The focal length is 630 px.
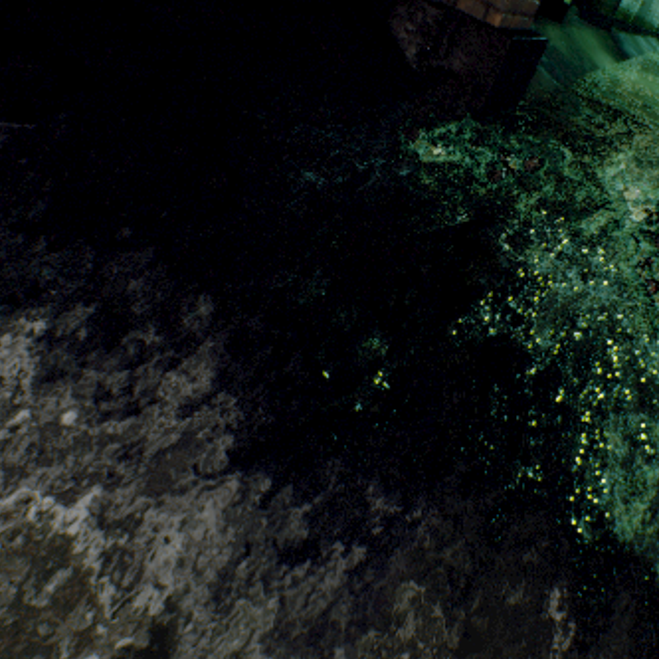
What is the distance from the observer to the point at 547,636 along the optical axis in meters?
1.31

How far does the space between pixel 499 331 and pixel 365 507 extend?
635mm

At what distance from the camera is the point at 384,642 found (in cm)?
128

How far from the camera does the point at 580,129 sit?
3.60m

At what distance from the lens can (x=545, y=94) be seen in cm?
392

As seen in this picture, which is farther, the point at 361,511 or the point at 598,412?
the point at 598,412

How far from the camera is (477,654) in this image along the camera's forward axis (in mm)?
1280

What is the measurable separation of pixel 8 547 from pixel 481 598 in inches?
33.1

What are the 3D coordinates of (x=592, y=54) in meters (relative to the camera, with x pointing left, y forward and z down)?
(-3.29, 7.04, -3.44)

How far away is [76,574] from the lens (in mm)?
1110

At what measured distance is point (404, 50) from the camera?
2.61 m

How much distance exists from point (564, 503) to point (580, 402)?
32cm

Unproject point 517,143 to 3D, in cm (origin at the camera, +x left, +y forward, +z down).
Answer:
(-87, 274, -86)

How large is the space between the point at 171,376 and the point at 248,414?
12 centimetres

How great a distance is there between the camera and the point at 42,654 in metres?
1.25

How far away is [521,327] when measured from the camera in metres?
1.48

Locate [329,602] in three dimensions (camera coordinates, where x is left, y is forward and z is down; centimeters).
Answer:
(-1, 86, 32)

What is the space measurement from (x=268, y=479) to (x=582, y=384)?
1142 mm

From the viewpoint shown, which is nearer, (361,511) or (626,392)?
(361,511)

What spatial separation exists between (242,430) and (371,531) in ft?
0.76
